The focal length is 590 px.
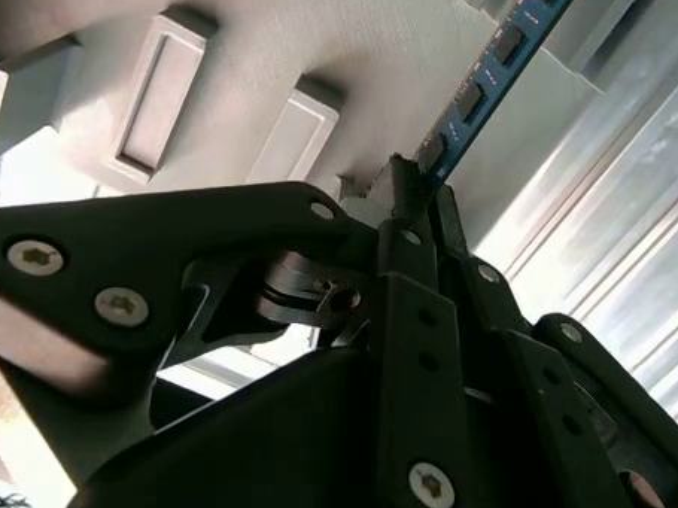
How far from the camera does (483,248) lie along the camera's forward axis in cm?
23.7

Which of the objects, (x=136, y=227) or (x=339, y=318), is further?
(x=339, y=318)

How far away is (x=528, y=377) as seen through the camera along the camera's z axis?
91 mm

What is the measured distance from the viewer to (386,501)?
63mm

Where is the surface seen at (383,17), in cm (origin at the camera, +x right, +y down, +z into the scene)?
(1.4, -7.6, 18.7)

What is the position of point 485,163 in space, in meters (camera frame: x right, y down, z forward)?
(0.053, -0.033, 0.212)

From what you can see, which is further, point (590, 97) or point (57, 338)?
point (590, 97)

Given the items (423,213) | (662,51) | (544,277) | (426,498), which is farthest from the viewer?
(544,277)

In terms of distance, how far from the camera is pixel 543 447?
8.0 centimetres

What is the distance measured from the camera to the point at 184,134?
21.3 centimetres

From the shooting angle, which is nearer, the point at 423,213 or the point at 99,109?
the point at 423,213

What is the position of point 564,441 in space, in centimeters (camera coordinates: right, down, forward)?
(3.1, 2.6, 8.0)

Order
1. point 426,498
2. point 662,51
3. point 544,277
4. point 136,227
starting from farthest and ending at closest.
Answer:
point 544,277
point 662,51
point 136,227
point 426,498

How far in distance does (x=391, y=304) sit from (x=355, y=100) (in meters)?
0.124

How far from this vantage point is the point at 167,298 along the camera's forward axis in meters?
0.083

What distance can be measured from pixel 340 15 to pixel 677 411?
240 millimetres

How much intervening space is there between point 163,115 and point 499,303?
13.5 cm

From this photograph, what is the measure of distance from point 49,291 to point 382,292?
4.9 cm

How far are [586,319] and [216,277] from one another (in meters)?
0.200

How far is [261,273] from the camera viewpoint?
11.3cm

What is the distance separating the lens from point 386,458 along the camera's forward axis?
0.067 meters

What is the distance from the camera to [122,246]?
8.7 cm

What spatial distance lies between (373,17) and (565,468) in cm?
15.4
